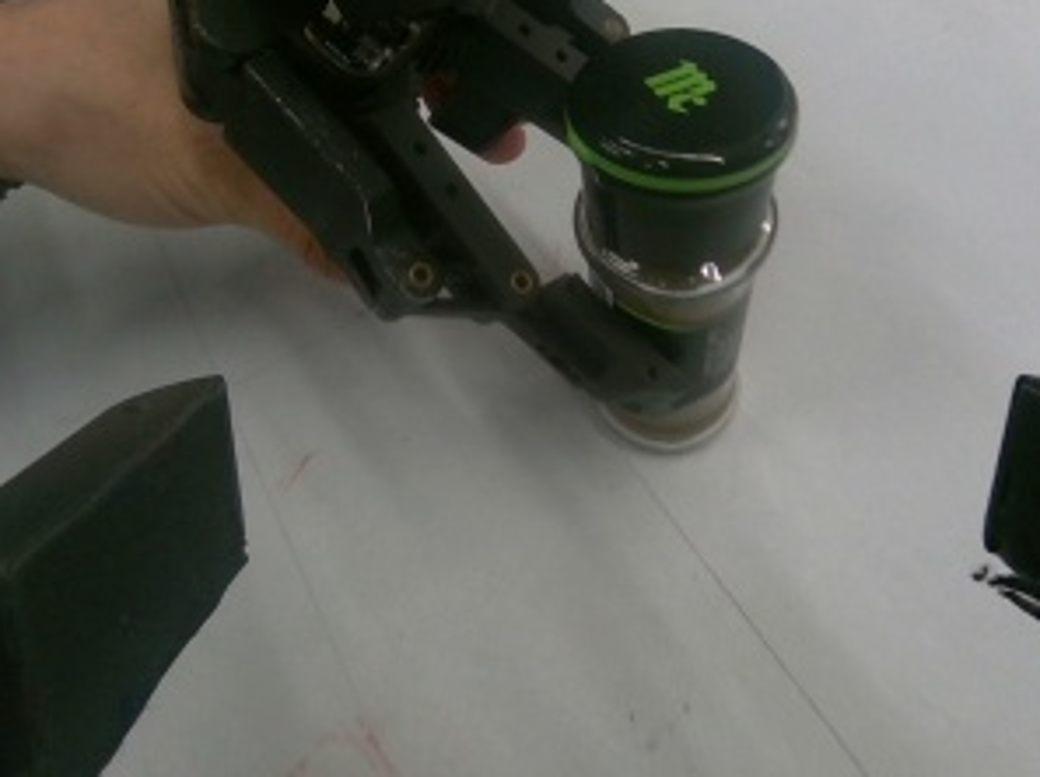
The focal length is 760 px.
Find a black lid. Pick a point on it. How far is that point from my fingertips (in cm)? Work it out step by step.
Where the fingertips would meet: at (601, 400), depth ≈ 11.2 cm
Black lid: at (684, 96), depth ≈ 13.5 cm
Ahead = object depth − fingertip depth = 13.5 − 11.2 = 2.3 cm
Right of the fingertips ≈ 1.7 cm
Down from the fingertips ≈ -5.3 cm
Distance = √(ahead² + right² + down²) = √(2.3² + 1.7² + (-5.3)²) = 6.0 cm
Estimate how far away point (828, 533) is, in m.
0.198
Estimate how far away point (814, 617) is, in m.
0.187
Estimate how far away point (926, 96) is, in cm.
27.9
